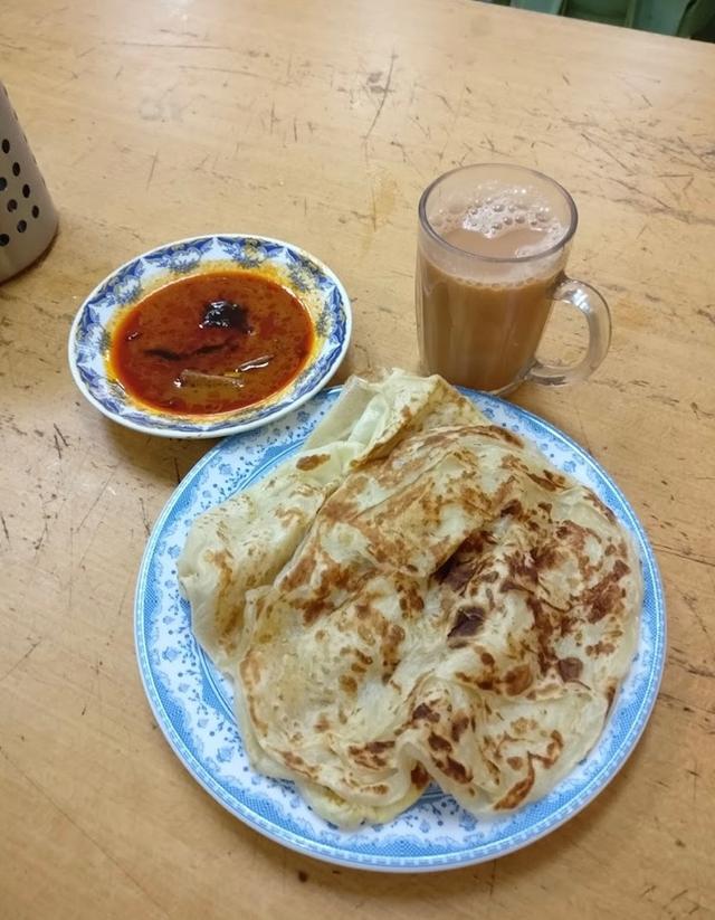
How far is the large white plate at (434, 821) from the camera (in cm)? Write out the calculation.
Opposite edges: (134, 628), (665, 628)
Actual span ~ 20.2 cm
Span in pixels = 665 - 134 = 531 px
Focal length ~ 800 px
Depth = focal length * actual span / span in pixels = 800 * 20.2 / 531 = 30.4 cm
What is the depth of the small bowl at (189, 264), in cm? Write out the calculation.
Opposite edges: (67, 338), (351, 338)
Actual span ~ 16.2 cm
Span in pixels = 351 - 67 = 284 px
Depth = focal length * actual span / span in pixels = 800 * 16.2 / 284 = 45.6 cm
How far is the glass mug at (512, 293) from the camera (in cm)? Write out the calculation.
Opposite edges: (500, 162), (500, 396)
Actual span ~ 11.8 cm
Span in pixels = 396 - 162 = 234 px
Depth = focal length * actual span / span in pixels = 800 * 11.8 / 234 = 40.3 cm
